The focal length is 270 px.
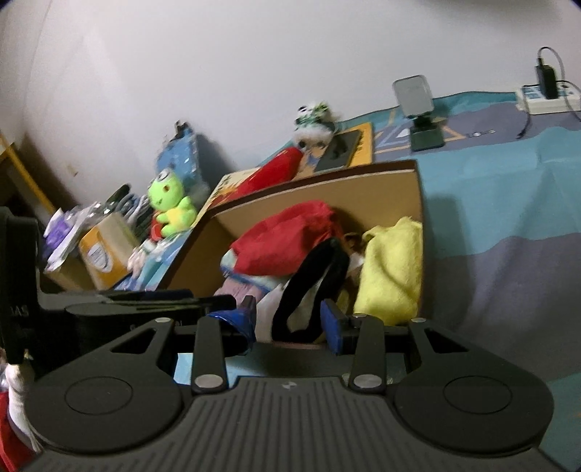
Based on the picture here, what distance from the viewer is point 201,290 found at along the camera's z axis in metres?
0.385

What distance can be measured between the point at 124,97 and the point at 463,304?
1108 mm

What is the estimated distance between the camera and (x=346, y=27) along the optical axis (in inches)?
17.84

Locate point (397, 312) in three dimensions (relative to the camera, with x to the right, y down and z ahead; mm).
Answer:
(78, 56, 183)

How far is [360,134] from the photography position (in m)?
0.583

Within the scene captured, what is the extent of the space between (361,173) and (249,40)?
50.7 centimetres

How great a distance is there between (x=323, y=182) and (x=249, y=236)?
0.116 m

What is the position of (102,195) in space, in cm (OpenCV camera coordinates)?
(-110.5, -24.3, 130.4)

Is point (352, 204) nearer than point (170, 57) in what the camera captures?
Yes

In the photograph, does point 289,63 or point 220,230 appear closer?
point 220,230

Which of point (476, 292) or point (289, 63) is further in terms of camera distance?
point (289, 63)

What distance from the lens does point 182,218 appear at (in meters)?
0.693

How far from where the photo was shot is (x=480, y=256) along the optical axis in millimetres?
253

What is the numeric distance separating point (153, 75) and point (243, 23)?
0.365m

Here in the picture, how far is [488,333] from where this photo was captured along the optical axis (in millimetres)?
193

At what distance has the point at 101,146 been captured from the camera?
98.5 centimetres

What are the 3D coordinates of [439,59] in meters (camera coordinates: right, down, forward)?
(0.326, -0.391, 0.432)

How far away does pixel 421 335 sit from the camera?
7.4 centimetres

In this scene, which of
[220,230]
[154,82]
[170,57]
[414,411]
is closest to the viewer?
[414,411]

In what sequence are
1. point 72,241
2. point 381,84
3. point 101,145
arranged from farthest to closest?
point 101,145 > point 72,241 > point 381,84

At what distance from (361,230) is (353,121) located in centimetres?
39.7

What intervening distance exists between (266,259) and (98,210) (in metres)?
0.761

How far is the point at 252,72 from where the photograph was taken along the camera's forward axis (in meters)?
0.603
